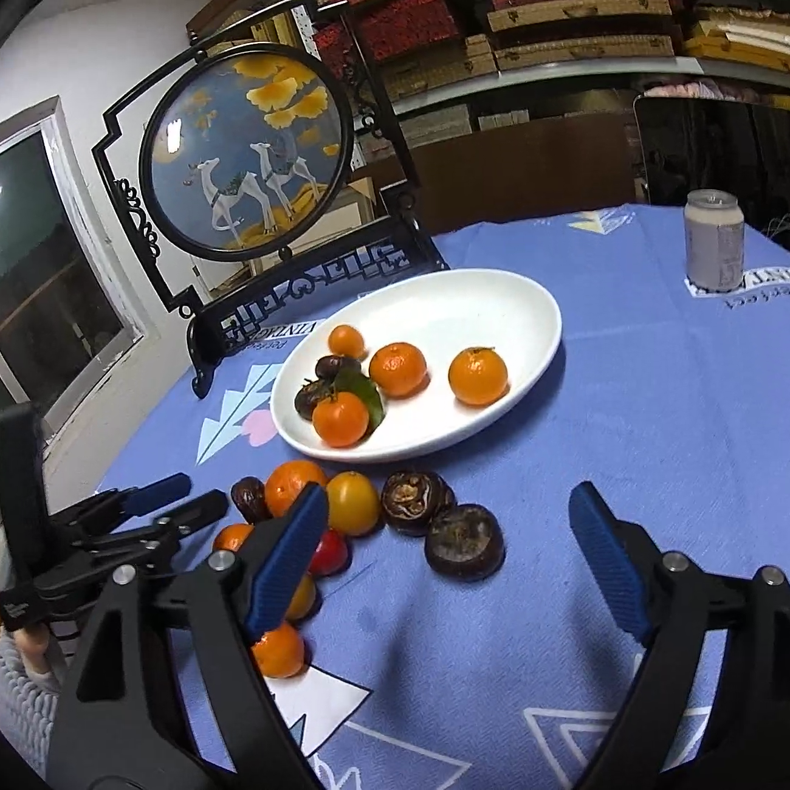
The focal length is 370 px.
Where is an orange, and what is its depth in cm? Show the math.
Location: (476, 374)
Opposite edges: (448, 377), (507, 377)
Apparent size = 507 − 448 = 59 px
Real size ≈ 4.0 cm
Distance from the camera = focal length × real size ÷ apparent size = 370 × 4.0 ÷ 59 = 25.1 cm
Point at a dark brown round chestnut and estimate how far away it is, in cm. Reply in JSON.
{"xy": [462, 544], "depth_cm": 17.3}
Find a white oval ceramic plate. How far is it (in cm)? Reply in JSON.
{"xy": [452, 311], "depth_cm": 37.9}
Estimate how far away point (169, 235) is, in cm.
38.0
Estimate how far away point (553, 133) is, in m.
0.852
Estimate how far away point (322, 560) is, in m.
0.187
